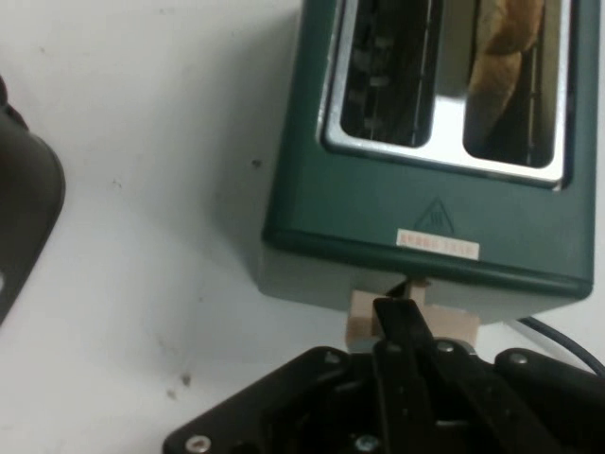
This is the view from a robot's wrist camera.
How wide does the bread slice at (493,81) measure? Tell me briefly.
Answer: Somewhere near 1.5 centimeters.
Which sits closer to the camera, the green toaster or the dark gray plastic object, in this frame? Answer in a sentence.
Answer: That would be the green toaster.
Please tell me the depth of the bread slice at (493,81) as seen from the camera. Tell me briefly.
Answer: Approximately 22.0 centimeters.
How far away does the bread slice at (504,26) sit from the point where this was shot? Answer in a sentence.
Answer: The depth is 22.2 centimeters.
